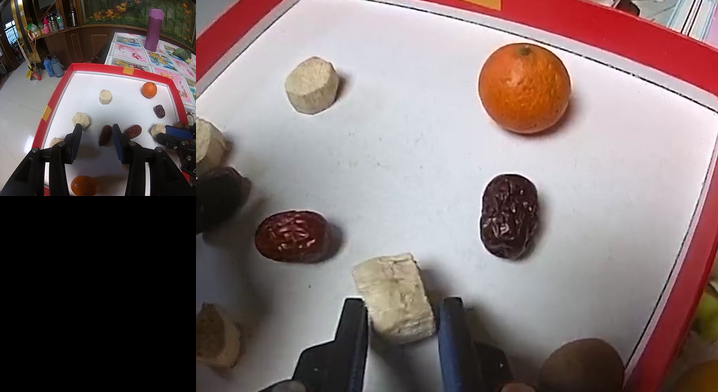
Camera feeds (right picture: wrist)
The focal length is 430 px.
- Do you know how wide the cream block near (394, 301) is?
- 1.7 cm
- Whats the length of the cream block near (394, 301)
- 2.7 cm
